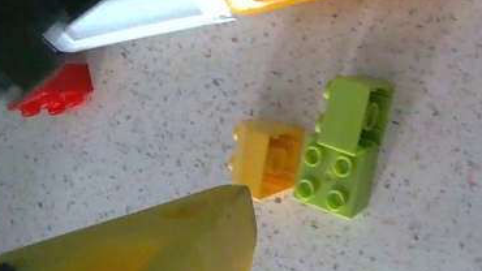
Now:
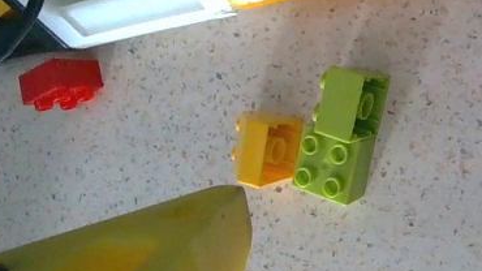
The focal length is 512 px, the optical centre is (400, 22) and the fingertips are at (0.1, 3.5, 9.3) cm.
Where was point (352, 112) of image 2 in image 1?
[357, 124]
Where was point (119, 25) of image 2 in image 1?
[111, 29]
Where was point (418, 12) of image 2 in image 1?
[425, 19]
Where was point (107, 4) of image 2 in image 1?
[99, 7]
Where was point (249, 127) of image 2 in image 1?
[249, 136]
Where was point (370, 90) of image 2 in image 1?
[375, 100]
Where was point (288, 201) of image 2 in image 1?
[288, 212]
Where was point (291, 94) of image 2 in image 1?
[291, 102]
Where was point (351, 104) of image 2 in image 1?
[356, 116]
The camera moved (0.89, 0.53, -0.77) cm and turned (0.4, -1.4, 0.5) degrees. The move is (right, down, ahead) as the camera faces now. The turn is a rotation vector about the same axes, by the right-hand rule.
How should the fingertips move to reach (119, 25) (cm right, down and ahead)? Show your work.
Same point in image 1: (111, 29)
Lens distortion: small
With the camera's turn undone = (111, 29) rotated by (-0.4, 1.4, -0.5) degrees = (127, 35)
Disparity in y = 35 - 25 = 10 px
Pixels from centre = 35 - 22 = 13 px
Depth = (focal length · move down - pixels from centre · move ahead) / disparity = (512 · 0.53 - 13 · (-0.77)) / 10 = (271.36 - (-10.01)) / 10 = 281.37 / 10 = 28.1 cm
Right of the camera ≈ -15.6 cm
Down from the camera ≈ 0.2 cm
From the fingertips = (right, down, depth) - fingertips = (-15.6, 0.2, 28.1) - (0.1, 3.5, 9.3) = (-15.7, -3.3, 18.8) cm
Between the fingers? no
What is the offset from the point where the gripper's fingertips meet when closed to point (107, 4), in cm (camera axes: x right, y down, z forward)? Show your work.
Same point in image 1: (99, 7)
Lens distortion: small
With the camera's turn undone = (99, 7) rotated by (-0.4, 1.4, -0.5) degrees = (116, 13)
Disparity in x = 116 - 107 = 9 px, too small to triangulate
Depth ≈ 27.6 cm
Right of the camera ≈ -16.0 cm
Down from the camera ≈ -1.0 cm
From the fingertips = (right, down, depth) - fingertips = (-16.0, -1.0, 27.6) - (0.1, 3.5, 9.3) = (-16.1, -4.5, 18.3) cm
Between the fingers? no
